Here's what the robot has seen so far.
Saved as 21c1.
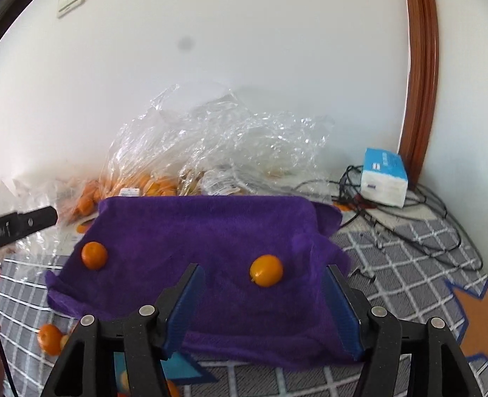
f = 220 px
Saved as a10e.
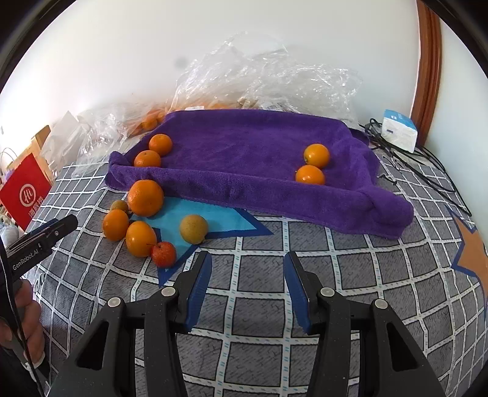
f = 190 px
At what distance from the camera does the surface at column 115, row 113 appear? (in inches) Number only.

12.9

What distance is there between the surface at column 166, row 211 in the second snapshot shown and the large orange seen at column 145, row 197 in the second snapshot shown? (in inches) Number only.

1.2

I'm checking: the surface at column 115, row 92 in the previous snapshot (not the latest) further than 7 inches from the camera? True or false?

True.

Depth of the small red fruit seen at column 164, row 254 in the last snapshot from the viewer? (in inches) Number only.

5.6

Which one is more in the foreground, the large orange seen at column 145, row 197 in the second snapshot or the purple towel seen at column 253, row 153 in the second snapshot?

large orange

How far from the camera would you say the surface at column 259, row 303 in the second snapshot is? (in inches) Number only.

5.1

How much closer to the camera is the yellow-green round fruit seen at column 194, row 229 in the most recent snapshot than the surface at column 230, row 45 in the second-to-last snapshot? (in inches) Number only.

6.9

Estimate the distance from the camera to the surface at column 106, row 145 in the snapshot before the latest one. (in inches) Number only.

16.4

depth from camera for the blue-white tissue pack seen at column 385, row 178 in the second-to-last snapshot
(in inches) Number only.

12.4

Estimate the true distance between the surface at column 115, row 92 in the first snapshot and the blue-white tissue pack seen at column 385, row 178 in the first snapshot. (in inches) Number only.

21.6

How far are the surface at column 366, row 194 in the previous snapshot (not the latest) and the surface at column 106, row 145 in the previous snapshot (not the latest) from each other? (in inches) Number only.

21.8

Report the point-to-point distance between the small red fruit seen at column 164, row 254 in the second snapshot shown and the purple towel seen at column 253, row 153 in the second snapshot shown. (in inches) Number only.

7.3

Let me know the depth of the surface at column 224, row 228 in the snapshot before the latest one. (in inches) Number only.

12.1

